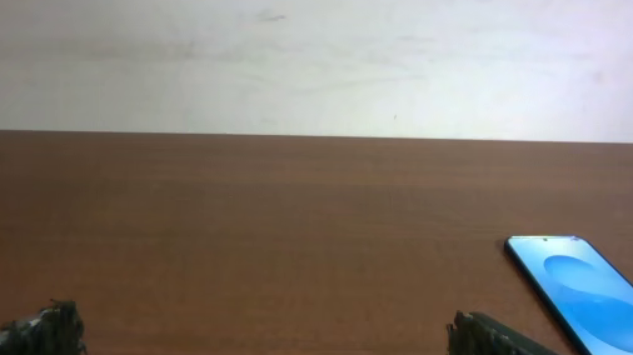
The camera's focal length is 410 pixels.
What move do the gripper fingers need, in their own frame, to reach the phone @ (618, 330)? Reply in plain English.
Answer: The phone @ (618, 330) is 25.2 cm right, 15.1 cm down and 14.7 cm forward.
